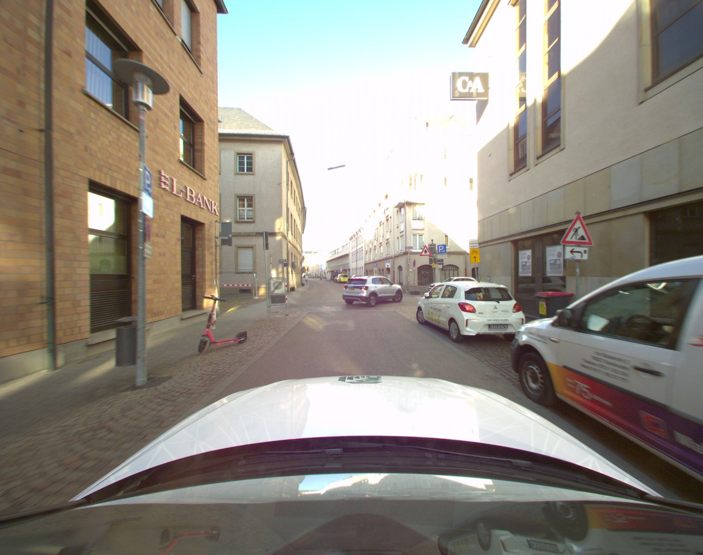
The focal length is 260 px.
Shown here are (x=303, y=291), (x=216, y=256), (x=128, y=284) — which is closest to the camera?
(x=128, y=284)

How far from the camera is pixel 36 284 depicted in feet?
14.4

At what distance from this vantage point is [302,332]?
741 cm

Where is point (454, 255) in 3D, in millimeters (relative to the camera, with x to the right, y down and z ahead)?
(8915, -1867, 23782)

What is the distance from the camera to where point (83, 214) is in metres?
5.11

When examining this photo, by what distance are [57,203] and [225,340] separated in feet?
12.4

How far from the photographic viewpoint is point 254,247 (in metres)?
22.1

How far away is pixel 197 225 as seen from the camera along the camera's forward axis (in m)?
9.72

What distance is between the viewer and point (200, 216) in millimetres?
9461

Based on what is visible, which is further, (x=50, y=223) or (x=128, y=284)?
(x=128, y=284)

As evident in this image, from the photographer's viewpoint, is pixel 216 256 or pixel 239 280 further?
pixel 239 280

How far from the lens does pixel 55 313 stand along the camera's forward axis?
4.47 metres

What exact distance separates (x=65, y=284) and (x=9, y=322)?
3.07ft

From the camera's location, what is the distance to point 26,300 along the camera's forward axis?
4.25 meters

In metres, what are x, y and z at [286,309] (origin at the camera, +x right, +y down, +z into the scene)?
(-3.57, 1.67, 13.45)

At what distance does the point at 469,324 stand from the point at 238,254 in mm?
20447

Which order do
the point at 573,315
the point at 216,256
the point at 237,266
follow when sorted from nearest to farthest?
the point at 573,315 < the point at 216,256 < the point at 237,266

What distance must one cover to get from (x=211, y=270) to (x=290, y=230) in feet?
58.7

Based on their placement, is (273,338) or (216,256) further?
(216,256)

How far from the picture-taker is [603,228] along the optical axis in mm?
6044

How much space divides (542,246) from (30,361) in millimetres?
11981

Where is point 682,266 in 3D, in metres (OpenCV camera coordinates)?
(2.43, -0.07, 1.96)

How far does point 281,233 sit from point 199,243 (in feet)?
41.7
